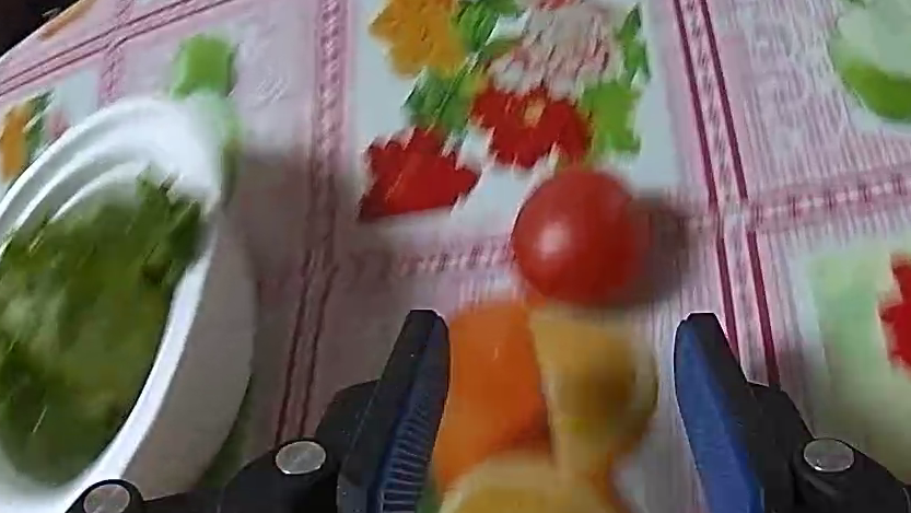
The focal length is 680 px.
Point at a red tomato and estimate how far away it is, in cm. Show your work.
Position in the image: (582, 224)
Opposite edges: (562, 300), (599, 172)
Apparent size = √((599 - 562)² + (300 - 172)²) = 133 px
Real size ≈ 3.1 cm
Distance = focal length · real size / apparent size = 680 · 3.1 / 133 = 15.8 cm
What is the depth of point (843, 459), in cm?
7.1
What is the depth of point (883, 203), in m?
0.152
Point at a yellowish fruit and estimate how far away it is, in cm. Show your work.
Position in the image: (600, 377)
Opposite edges: (544, 394), (655, 373)
Apparent size = √((655 - 544)² + (394 - 373)²) = 113 px
Real size ≈ 2.6 cm
Distance = focal length · real size / apparent size = 680 · 2.6 / 113 = 15.6 cm
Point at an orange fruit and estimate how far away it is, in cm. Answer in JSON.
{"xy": [497, 412], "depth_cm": 15.2}
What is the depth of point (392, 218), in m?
0.199
